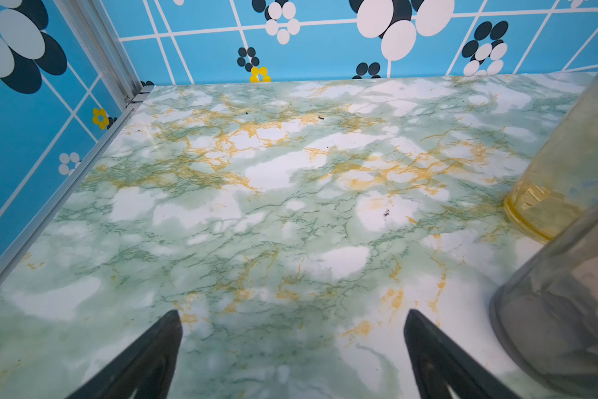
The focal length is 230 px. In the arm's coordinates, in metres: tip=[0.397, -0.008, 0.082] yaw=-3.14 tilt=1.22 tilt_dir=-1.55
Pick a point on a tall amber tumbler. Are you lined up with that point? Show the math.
Tall amber tumbler: pixel (559, 186)
Where the gripper would land if lowered straight down: (293, 357)
Offset right in the picture ~ 0.191 m
Offset up in the picture ~ 0.083 m
Picture right, in the arm's axes = (cos(yaw), sin(yaw)) = (cos(-3.14), sin(-3.14)) = (-1.000, -0.002)
Picture up, in the arm's axes = (-sin(yaw), cos(yaw)) = (0.002, -1.000)
Move = offset right * picture right + offset up * picture up = 0.191 * (-1.000, -0.002) + 0.083 * (0.002, -1.000) = (-0.191, -0.083) m
Target = tip + move = (0.397, -0.008) + (-0.191, -0.083) = (0.206, -0.091) m
Distance to move = sqrt((-0.191)**2 + (-0.083)**2) = 0.208 m
Lined up (within 0.02 m)? 0.208 >= 0.02, so no
